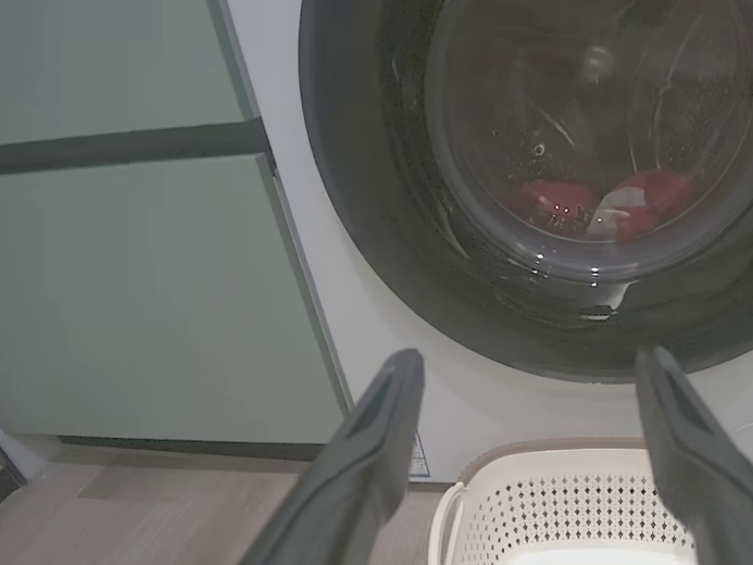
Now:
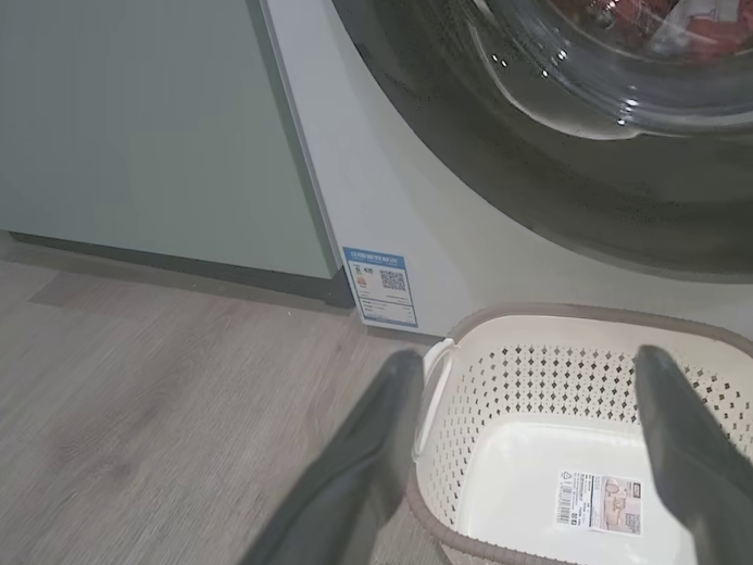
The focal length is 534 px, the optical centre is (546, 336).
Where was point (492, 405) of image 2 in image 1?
[503, 540]
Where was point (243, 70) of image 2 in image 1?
[281, 290]
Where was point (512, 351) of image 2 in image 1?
[514, 486]
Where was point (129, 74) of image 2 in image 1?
[188, 301]
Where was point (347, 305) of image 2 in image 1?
hidden
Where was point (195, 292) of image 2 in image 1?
[227, 471]
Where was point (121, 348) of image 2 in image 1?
[163, 530]
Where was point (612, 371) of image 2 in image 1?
[604, 492]
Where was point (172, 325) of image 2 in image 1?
[209, 503]
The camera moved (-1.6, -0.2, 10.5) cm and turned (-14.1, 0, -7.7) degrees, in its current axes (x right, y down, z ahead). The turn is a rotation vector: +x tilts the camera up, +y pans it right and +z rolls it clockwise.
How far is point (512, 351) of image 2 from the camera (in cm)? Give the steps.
In image 1: (514, 486)
Lens distortion: small
Corrected for the turn = (514, 486) rotated by (14.1, 0, 7.7) degrees = (505, 346)
Parallax in x = 505 - 512 = -7 px, too small to triangulate
Estimated depth ~ 53.9 cm
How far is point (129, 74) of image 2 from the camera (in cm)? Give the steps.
In image 1: (188, 301)
Lens distortion: too large to triangulate
Estimated depth ~ 48.1 cm
